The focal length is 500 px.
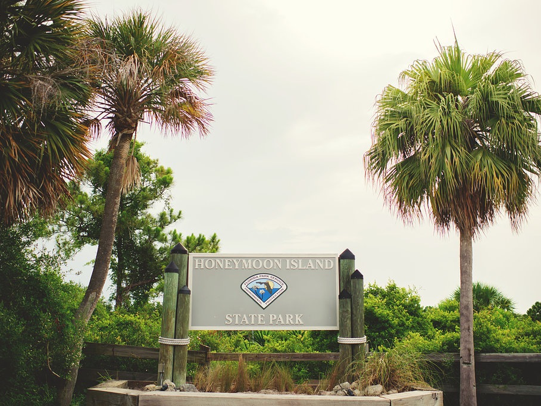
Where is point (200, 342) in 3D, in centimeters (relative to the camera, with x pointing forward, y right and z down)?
(1080, -153, 303)

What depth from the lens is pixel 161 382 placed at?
7.21 meters

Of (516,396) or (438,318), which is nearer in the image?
(516,396)

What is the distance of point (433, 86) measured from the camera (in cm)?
1049

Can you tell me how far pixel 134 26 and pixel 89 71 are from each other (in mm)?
1747

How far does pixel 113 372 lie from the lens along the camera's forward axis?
29.9 ft

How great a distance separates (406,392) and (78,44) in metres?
7.72

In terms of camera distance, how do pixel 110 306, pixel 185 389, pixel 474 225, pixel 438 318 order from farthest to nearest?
1. pixel 110 306
2. pixel 438 318
3. pixel 474 225
4. pixel 185 389

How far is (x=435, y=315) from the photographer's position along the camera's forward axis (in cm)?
1248

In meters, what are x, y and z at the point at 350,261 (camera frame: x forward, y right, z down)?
(7.91, 1.27, 0.93)

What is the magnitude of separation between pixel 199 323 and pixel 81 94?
14.6ft

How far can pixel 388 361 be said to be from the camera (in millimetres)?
7405

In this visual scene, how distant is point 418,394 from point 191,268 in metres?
3.77

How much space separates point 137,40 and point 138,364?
638cm

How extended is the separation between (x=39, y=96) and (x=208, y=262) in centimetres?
366

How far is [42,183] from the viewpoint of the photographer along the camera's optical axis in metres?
8.10

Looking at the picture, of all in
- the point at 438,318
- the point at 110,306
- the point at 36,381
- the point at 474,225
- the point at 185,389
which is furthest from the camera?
the point at 110,306

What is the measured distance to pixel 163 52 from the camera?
1001 centimetres

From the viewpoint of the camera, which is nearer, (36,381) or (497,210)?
(36,381)

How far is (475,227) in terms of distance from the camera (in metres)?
9.96

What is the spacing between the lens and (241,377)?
729cm

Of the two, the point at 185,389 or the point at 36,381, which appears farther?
the point at 36,381

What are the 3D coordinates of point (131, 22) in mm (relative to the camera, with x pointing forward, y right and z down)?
(9972, -2798, -3643)
